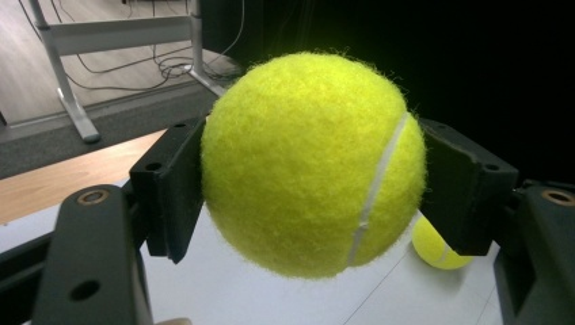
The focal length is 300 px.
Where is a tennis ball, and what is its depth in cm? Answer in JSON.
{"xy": [313, 150], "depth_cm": 7.4}
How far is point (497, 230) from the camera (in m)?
0.078
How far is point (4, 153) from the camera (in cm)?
123.8
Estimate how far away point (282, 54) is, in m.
1.712
